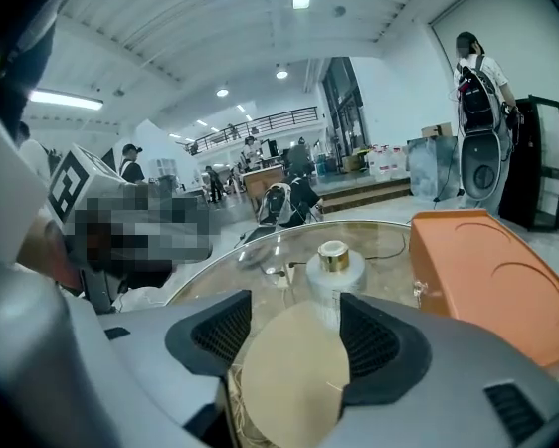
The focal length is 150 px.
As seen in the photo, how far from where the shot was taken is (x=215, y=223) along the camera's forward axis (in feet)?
9.433

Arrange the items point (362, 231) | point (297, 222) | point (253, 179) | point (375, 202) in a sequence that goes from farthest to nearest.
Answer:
point (253, 179) > point (375, 202) > point (297, 222) > point (362, 231)

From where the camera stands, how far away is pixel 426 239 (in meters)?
0.140

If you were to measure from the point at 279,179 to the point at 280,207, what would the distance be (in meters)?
0.931

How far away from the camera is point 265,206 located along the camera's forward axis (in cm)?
149.8

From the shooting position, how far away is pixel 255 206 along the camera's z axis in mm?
2422

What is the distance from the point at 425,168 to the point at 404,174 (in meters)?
0.801

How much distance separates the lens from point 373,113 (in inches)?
101.14

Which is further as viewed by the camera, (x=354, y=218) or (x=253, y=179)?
(x=253, y=179)

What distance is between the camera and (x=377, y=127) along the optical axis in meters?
2.625

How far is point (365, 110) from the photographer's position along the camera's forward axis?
9.170 feet

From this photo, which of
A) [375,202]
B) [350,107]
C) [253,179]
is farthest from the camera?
[350,107]

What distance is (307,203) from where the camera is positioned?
1.405 meters

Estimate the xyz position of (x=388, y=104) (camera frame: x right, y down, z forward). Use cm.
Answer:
(207.7, -236.2, 199.5)

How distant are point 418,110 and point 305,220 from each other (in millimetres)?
2576

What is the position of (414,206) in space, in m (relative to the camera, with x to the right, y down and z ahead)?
(1.561, -0.197, 1.350)

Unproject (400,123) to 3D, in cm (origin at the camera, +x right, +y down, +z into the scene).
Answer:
(218.2, -185.1, 192.5)

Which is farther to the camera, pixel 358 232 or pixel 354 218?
pixel 354 218

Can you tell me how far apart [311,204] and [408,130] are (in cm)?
240.6

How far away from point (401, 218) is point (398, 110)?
91.39 inches

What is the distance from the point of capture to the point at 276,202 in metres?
1.401

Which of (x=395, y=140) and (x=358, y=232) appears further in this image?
(x=395, y=140)

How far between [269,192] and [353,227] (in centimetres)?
114.8
